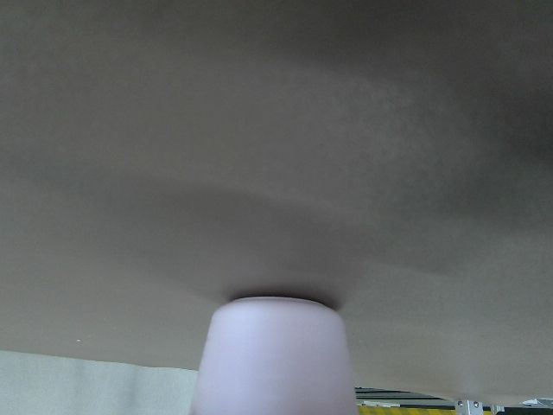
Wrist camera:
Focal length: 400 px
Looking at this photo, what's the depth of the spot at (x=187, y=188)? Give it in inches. About 3.3 inches.
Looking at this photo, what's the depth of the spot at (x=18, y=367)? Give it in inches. About 40.3 inches.
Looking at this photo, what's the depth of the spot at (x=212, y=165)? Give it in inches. About 3.0 inches.
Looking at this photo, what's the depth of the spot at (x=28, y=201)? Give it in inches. About 3.8 inches.
